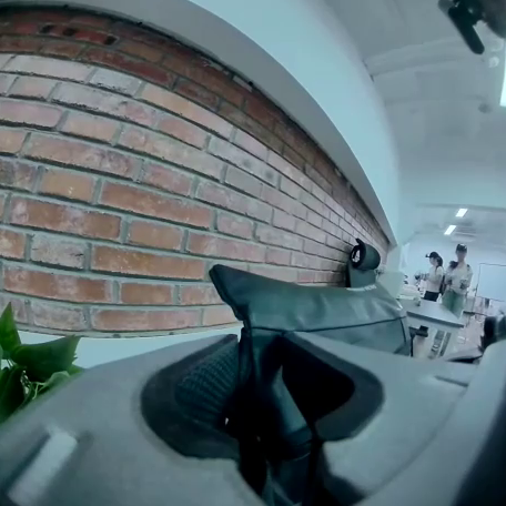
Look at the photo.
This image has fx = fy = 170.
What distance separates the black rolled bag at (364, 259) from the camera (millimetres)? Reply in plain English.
784mm from the camera.

